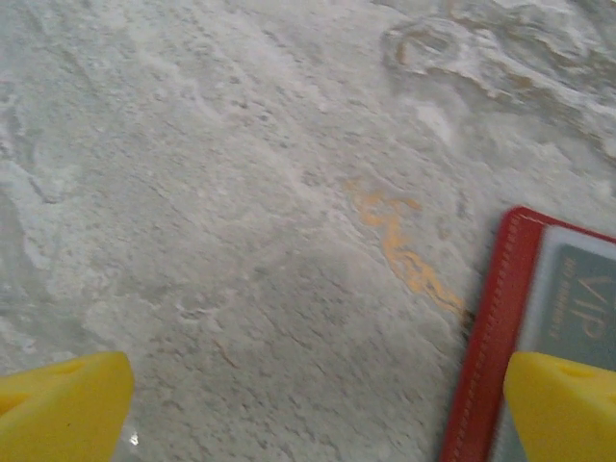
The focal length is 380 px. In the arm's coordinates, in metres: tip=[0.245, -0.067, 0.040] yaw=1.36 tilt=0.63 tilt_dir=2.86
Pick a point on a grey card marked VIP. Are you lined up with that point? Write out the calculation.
Grey card marked VIP: at (577, 308)
Spot straight below the gripper: (313, 356)
Gap right in the picture ≈ 0.084 m
Gap up in the picture ≈ 0.015 m
Picture right, in the arm's axes = (cos(yaw), sin(yaw)) = (cos(1.36), sin(1.36)) = (0.209, 0.978)
Picture up, in the arm's axes = (-sin(yaw), cos(yaw)) = (-0.978, 0.209)
Move = gap right * picture right + gap up * picture up = 0.084 * (0.209, 0.978) + 0.015 * (-0.978, 0.209) = (0.003, 0.085) m
Goal = tip + move = (0.245, -0.067) + (0.003, 0.085) = (0.248, 0.018) m
Length of the move = sqrt(0.003^2 + 0.085^2) = 0.085 m
Lined up (within 0.02 m)? 0.085 >= 0.02, so no
